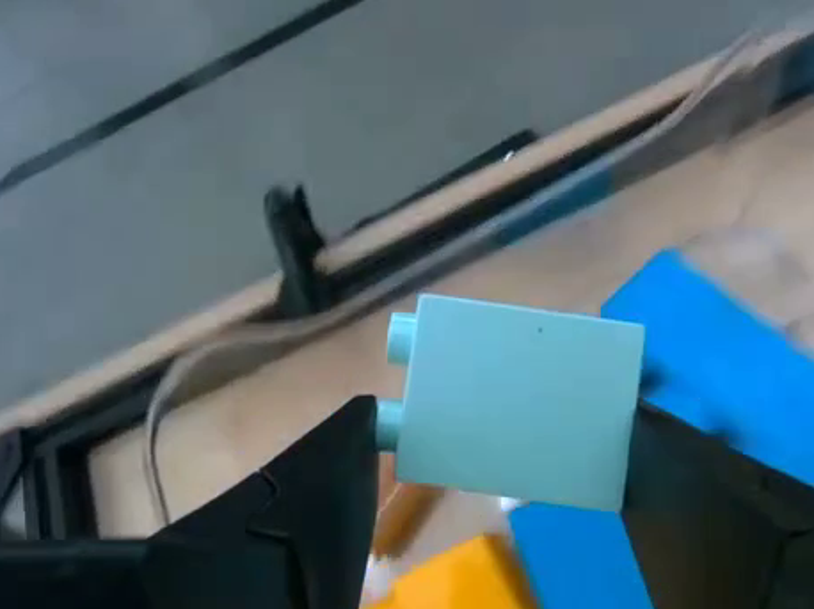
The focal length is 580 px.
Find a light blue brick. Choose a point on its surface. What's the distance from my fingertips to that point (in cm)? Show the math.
Where the fingertips would meet: pixel (501, 425), depth ≈ 11.0 cm
Light blue brick: pixel (516, 398), depth ≈ 9.3 cm
Ahead = object depth − fingertip depth = 9.3 − 11.0 = -1.7 cm
Right of the fingertips ≈ 0.1 cm
Down from the fingertips ≈ -0.7 cm
Total distance = √(ahead² + right² + down²) = √((-1.7)² + 0.1² + (-0.7)²) = 1.8 cm
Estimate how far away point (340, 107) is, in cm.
152.7
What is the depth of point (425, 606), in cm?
20.1
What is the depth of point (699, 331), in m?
0.213
